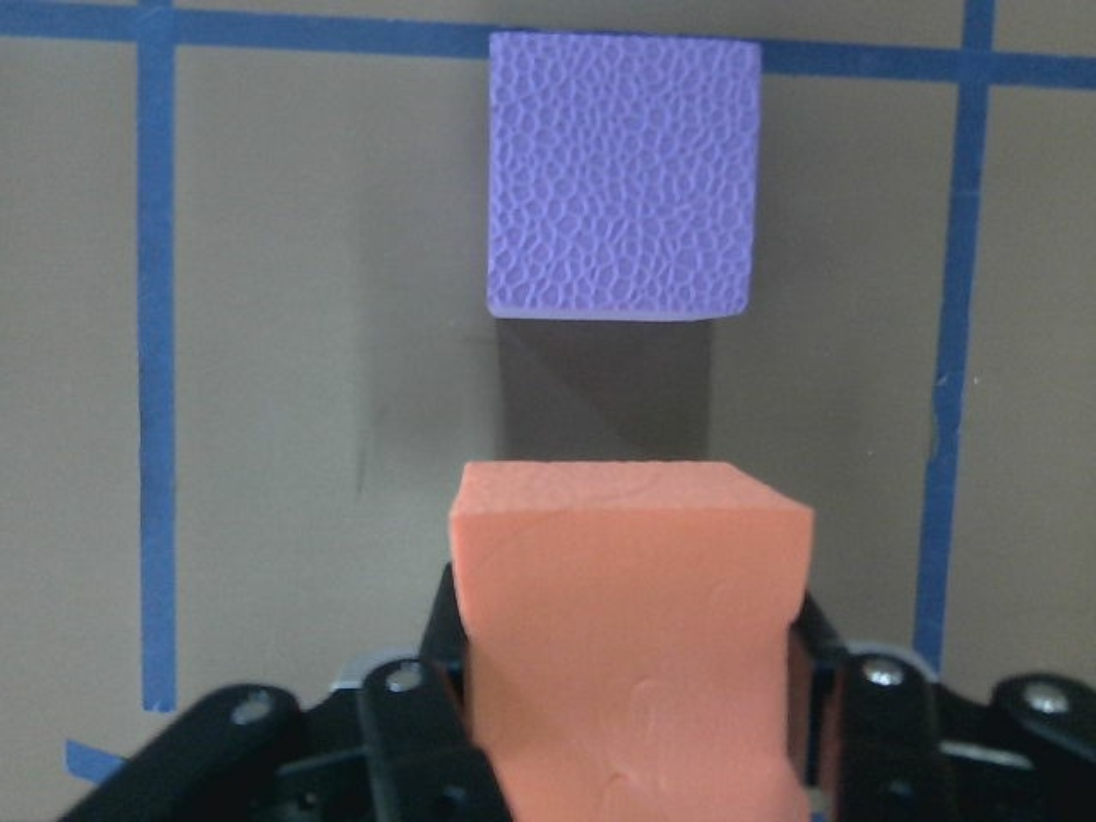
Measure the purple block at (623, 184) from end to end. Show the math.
Physical size ≈ 6.0 cm
Endpoints: (623, 319), (625, 37)
Size in pixels = sqrt((625 - 623)^2 + (319 - 37)^2) = 282 px
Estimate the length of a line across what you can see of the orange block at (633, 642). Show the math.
Physical size ≈ 5.2 cm
Endpoints: (470, 642), (786, 642)
Size in pixels = 786 - 470 = 316 px
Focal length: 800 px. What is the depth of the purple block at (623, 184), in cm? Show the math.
Distance = focal length * physical size / size in pixels = 800 * 6.0 / 282 = 17.0 cm
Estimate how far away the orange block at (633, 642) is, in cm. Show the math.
Distance = focal length * physical size / size in pixels = 800 * 5.2 / 316 = 13.2 cm
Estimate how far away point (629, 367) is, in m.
0.244
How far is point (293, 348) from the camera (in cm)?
23.7
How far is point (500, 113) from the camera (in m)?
0.170
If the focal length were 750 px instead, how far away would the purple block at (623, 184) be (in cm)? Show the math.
Distance = focal length * physical size / size in pixels = 750 * 6.0 / 282 = 16.0 cm
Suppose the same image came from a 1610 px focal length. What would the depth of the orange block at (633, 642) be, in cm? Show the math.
Distance = focal length * physical size / size in pixels = 1610 * 5.2 / 316 = 26.5 cm
